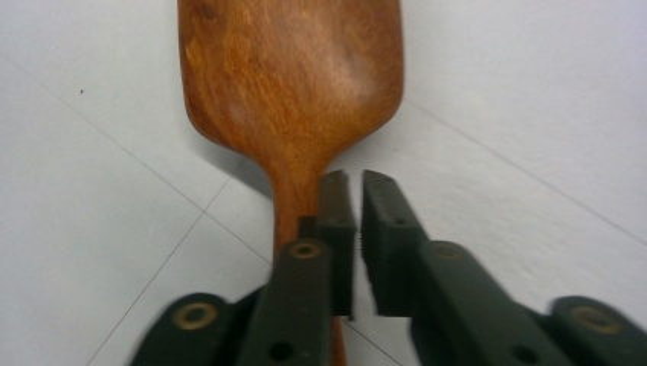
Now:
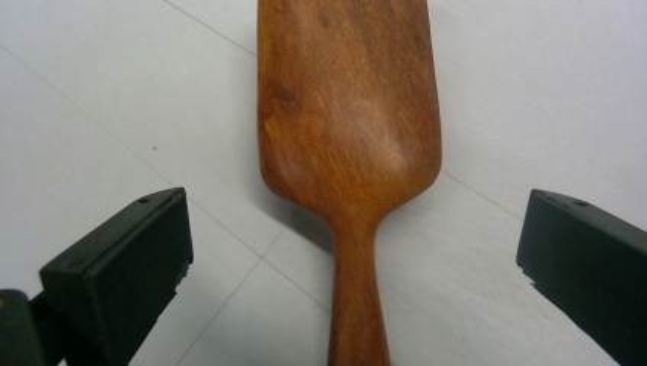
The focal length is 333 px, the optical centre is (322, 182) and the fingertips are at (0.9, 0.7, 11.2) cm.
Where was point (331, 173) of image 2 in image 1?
[263, 106]
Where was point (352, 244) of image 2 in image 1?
[292, 192]
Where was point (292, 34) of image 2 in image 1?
out of view
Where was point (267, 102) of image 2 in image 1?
[187, 23]
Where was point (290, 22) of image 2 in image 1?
out of view
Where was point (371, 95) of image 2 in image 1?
[311, 4]
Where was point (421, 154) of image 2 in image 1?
[376, 79]
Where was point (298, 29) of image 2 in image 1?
out of view
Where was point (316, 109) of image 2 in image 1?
[243, 26]
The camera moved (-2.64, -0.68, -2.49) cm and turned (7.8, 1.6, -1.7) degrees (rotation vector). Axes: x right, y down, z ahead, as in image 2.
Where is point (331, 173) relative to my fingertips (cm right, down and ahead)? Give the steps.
Match in image 1: (263, 106)
Lens distortion: small
Corrected for the turn = (263, 106) rotated by (-7.8, -1.6, 1.7) degrees = (256, 150)
Parallax in x = 256 − 331 = -75 px
Pixels from centre = 256 − 322 = -66 px
Depth = (focal length × move right − pixels from centre × move ahead) / parallax = (333 × (-2.64) − (-66) × (-2.49)) / (-75) = (-879.12 − 164.34) / (-75) = -1043.46 / (-75) = 13.9 cm
Right of the camera = (x − centre x) × depth / focal length = (331 − 322) × 13.9 / 333 = 0.4 cm
Down from the camera = (y − centre y) × depth / focal length = (173 − 182) × 13.9 / 333 = -0.4 cm
Offset = (right, down, depth) − fingertips = (0.4, -0.4, 13.9) − (0.9, 0.7, 11.2) = (-0.5, -1.1, 2.7) cm
Is that point where the fingertips would close? no
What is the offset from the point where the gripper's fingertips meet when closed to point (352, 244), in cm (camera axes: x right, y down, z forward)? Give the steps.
Match in image 1: (292, 192)
Lens distortion: small
Corrected for the turn = (292, 192) rotated by (-7.8, -1.6, 1.7) degrees = (281, 237)
Parallax in x = 281 − 352 = -71 px
Pixels from centre = 281 − 322 = -41 px
Depth = (focal length × move right − pixels from centre × move ahead) / parallax = (333 × (-2.64) − (-41) × (-2.49)) / (-71) = (-879.12 − 102.09) / (-71) = -981.21 / (-71) = 13.8 cm
Right of the camera = (x − centre x) × depth / focal length = (352 − 322) × 13.8 / 333 = 1.2 cm
Down from the camera = (y − centre y) × depth / focal length = (244 − 182) × 13.8 / 333 = 2.6 cm
Offset = (right, down, depth) − fingertips = (1.2, 2.6, 13.8) − (0.9, 0.7, 11.2) = (0.3, 1.9, 2.6) cm
Is that point where the fingertips would close? no
